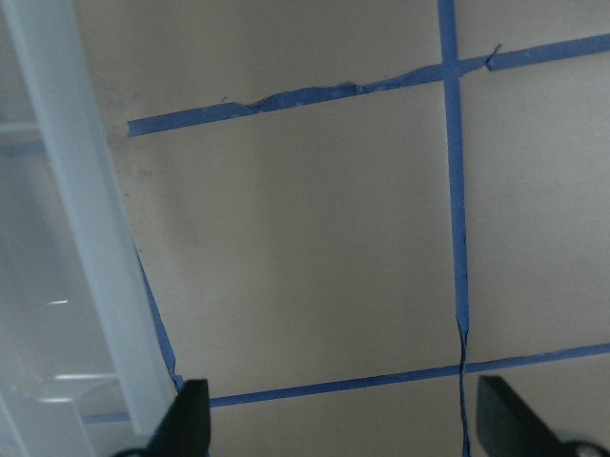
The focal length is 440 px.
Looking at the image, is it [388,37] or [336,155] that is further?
[336,155]

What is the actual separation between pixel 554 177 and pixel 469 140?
68 millimetres

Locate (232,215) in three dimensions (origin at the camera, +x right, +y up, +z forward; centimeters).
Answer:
(-5.6, 0.7, 31.5)

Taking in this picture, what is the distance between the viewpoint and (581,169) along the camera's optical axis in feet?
0.991

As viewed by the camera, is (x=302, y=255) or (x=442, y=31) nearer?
(x=442, y=31)

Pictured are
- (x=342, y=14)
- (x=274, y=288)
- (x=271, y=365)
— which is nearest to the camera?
(x=342, y=14)

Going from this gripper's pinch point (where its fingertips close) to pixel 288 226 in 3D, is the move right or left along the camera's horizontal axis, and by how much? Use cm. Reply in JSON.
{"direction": "left", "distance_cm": 2.7}

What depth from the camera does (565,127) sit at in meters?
0.291

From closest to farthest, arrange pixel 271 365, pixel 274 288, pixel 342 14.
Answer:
1. pixel 342 14
2. pixel 274 288
3. pixel 271 365

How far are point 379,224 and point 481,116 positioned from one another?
9.8 cm

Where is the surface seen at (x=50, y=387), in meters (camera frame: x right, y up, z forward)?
(-0.222, -0.139, 0.375)

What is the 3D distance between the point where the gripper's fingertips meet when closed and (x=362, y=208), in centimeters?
17.1

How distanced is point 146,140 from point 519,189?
10.15 inches

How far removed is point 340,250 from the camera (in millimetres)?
325

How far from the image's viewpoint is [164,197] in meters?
0.309

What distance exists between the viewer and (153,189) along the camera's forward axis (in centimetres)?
30.6

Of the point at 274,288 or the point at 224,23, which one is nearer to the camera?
the point at 224,23

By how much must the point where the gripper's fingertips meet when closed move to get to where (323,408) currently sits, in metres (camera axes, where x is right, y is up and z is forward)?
(0.000, -0.101, 0.226)

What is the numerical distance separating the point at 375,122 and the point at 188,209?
0.143m

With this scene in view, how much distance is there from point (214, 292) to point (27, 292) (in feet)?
0.475

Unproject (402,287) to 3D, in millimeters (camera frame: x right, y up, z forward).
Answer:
(70, -47, 338)

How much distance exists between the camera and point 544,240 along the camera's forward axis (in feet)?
1.059

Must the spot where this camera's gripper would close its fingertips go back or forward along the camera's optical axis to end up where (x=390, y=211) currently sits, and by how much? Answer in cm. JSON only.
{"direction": "forward", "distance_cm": 15.4}

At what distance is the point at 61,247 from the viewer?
1.060ft

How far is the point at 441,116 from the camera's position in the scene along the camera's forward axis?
28.8 centimetres

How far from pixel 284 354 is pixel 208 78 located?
22.1 centimetres

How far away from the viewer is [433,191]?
30.8 cm
